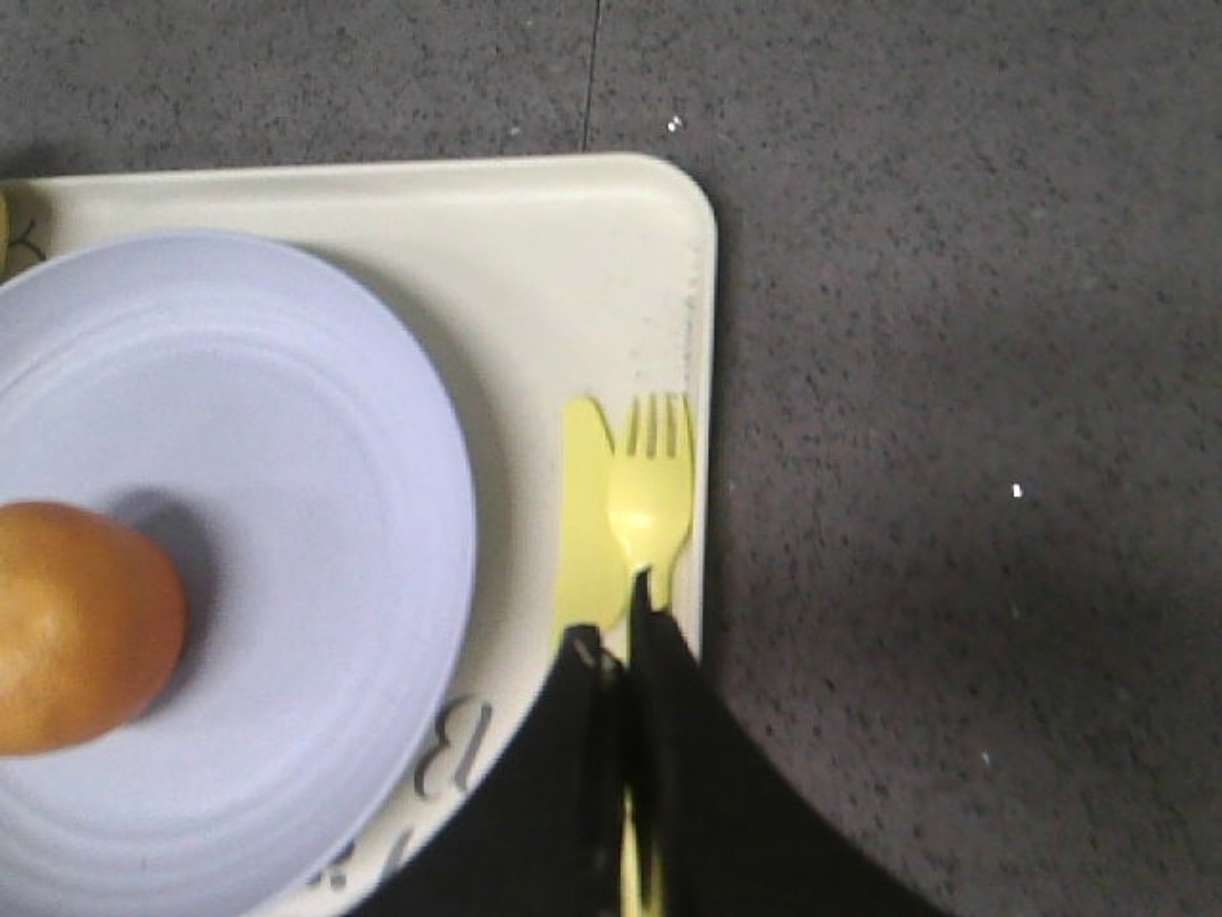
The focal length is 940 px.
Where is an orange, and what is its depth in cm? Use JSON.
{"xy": [77, 633], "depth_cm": 24.9}
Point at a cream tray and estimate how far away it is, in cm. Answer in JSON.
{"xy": [575, 251], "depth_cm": 31.3}
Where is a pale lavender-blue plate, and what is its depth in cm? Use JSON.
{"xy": [251, 423], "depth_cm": 31.8}
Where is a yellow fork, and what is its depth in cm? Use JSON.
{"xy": [650, 488], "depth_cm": 28.0}
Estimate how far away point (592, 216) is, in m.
0.32
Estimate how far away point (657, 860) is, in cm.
7.6
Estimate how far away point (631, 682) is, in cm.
9.8
